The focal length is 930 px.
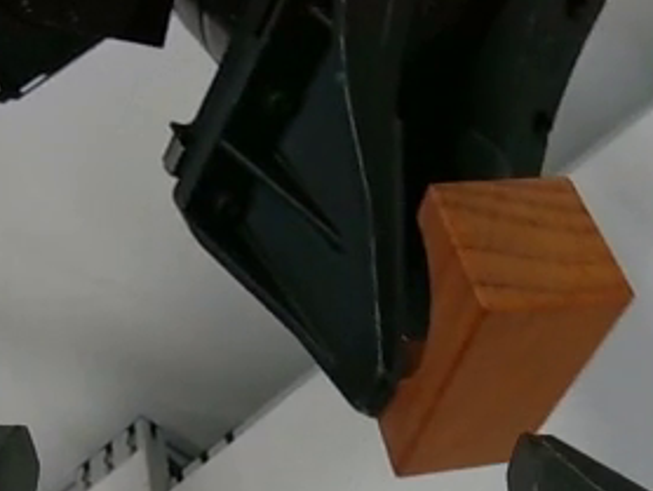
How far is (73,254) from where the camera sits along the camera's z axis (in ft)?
2.415

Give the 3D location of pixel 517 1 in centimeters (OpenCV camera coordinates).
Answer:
(4.9, -6.2, 24.5)

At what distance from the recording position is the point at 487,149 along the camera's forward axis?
0.777 feet

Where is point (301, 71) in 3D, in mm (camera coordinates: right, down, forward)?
(-6, -42, 230)

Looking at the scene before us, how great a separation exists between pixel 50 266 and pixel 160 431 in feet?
0.606

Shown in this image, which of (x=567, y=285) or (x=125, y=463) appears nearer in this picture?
(x=567, y=285)

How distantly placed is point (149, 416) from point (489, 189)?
28.20 inches

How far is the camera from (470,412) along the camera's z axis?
177 millimetres

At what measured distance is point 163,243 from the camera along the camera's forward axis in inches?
29.44

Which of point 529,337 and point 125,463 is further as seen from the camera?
point 125,463

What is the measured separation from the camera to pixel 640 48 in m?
0.753

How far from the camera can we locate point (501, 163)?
23.2cm

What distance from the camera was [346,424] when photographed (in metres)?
0.649

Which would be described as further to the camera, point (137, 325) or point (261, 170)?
point (137, 325)

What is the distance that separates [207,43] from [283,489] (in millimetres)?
425

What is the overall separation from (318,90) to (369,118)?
0.94 inches

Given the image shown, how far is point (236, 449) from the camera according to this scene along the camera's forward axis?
27.83 inches

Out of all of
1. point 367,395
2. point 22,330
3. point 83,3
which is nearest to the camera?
point 367,395

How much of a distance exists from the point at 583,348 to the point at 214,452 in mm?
622

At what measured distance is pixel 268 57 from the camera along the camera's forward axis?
22.6 cm

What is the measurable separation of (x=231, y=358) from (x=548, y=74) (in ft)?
2.025

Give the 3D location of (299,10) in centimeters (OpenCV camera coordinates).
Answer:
(-0.7, -5.5, 22.3)

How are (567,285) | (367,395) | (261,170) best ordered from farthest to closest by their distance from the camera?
(261,170) > (367,395) > (567,285)
